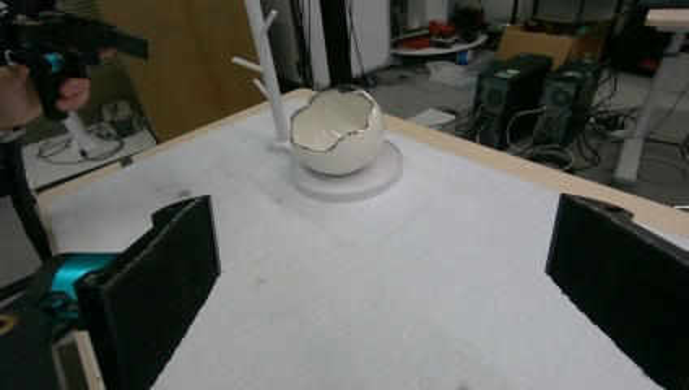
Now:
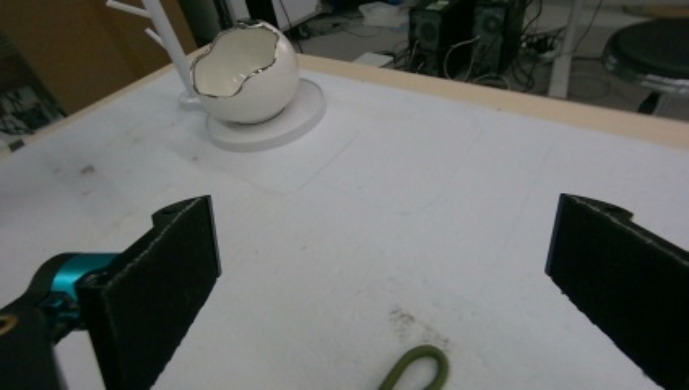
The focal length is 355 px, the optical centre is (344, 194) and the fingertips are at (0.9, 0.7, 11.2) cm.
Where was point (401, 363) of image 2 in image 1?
out of view
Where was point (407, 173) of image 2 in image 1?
[478, 248]
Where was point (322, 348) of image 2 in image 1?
out of view
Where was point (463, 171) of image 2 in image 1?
[535, 256]
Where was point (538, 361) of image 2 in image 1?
out of view
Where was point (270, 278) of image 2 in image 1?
[343, 329]
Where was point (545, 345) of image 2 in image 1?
out of view
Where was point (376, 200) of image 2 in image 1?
[447, 271]
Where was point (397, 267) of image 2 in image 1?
[466, 342]
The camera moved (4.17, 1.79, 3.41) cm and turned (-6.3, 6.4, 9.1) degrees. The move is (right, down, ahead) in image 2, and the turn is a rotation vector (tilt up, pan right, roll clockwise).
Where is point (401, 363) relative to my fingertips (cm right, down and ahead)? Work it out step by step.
Match in image 1: out of view, so can't triangulate
Depth ≈ 22.9 cm
Right of the camera ≈ 3.8 cm
Down from the camera ≈ 11.0 cm
From the fingertips = (right, down, depth) − fingertips = (3.8, 11.0, 22.9) − (0.9, 0.7, 11.2) = (2.9, 10.3, 11.7) cm
Between the fingers? no
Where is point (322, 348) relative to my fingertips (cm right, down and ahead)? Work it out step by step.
Match in image 1: out of view, so can't triangulate
Depth ≈ 24.8 cm
Right of the camera = (x − centre x) × depth / focal length = (322 − 344) × 24.8 / 355 = -1.5 cm
Down from the camera = (y − centre y) × depth / focal length = (348 − 194) × 24.8 / 355 = 10.8 cm
From the fingertips = (right, down, depth) − fingertips = (-1.5, 10.8, 24.8) − (0.9, 0.7, 11.2) = (-2.4, 10.1, 13.6) cm
Between the fingers? no
